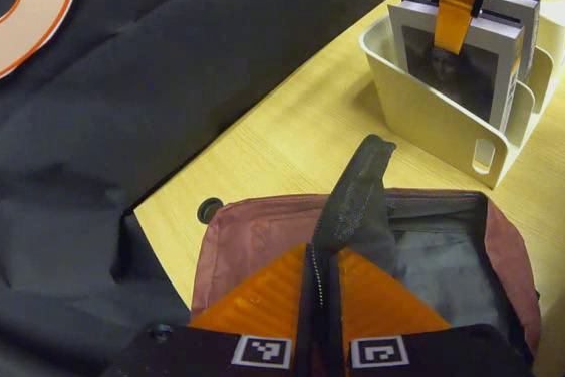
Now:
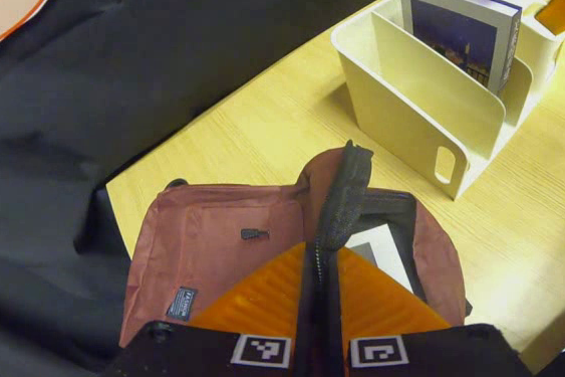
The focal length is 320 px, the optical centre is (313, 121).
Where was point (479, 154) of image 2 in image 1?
[512, 143]
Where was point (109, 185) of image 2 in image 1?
[138, 210]
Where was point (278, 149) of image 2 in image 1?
[310, 158]
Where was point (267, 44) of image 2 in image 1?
[285, 55]
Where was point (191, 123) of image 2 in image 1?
[216, 140]
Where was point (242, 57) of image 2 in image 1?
[262, 70]
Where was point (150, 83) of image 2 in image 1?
[173, 103]
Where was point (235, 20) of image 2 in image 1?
[253, 32]
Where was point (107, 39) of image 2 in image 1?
[127, 61]
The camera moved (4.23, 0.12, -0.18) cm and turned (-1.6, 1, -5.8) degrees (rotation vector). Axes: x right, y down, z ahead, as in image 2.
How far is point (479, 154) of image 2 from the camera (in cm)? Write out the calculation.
Match in image 1: (512, 143)
Lens distortion: too large to triangulate
Depth by eye ≈ 43.8 cm
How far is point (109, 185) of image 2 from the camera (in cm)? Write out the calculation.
Match in image 1: (138, 210)
Lens distortion: too large to triangulate
Depth by eye ≈ 58.4 cm
